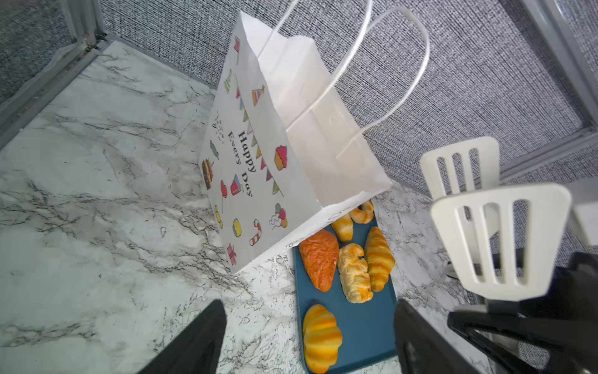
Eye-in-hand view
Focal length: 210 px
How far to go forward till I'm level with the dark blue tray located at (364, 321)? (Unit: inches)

8.6 in

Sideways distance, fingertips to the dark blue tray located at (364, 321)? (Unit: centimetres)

right 12.4 cm

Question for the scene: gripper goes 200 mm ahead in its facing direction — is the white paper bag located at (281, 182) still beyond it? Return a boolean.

false

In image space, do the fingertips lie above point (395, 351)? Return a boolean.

true

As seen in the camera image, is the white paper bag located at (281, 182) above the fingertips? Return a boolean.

true

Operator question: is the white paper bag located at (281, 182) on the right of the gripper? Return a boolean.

false

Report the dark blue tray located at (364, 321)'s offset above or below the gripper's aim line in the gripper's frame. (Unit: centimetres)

down 34.4 cm

